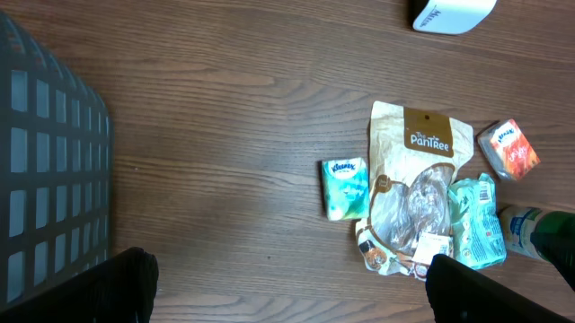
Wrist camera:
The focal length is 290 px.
The teal packet at (480, 252) lands on which side, left or right, if the image is flipped top-to-bottom?
right

Going by the picture, should the white barcode scanner be shifted right or left to make it more off-centre?
right

In pixel coordinates where y counts downward from the top row, which of the white barcode scanner or the teal packet at (480, 252) has the smaller y value?
the white barcode scanner

If only the left half of the picture were kept, would the white barcode scanner be cropped out?
yes

Starting from the middle of the photo, should the arm slide right or left to avoid the teal packet at (480, 252)?
left

